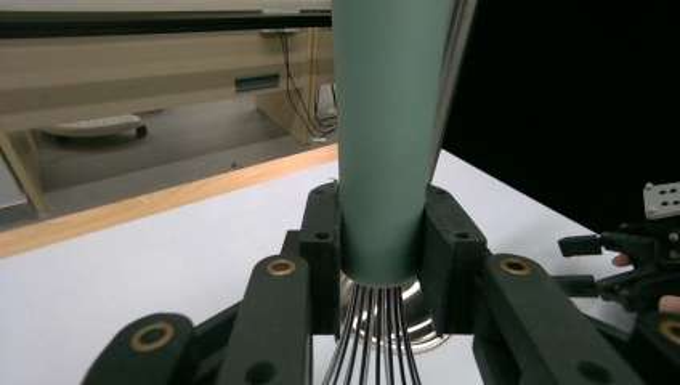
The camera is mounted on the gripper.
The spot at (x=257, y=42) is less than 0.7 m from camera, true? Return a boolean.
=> False
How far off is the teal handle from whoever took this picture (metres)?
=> 0.081 m from the camera.
